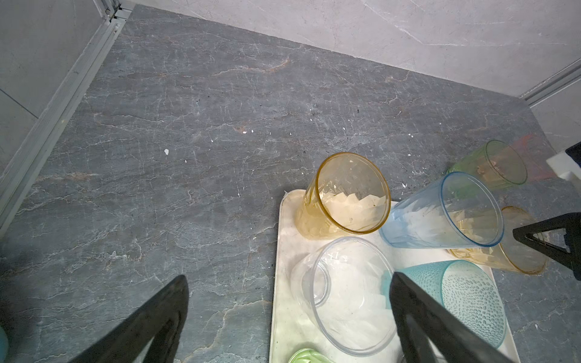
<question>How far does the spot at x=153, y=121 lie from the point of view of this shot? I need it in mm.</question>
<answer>346 millimeters.</answer>
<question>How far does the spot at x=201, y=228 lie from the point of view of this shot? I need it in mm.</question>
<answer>297 millimeters.</answer>
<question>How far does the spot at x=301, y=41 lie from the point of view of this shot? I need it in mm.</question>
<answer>519 millimeters.</answer>
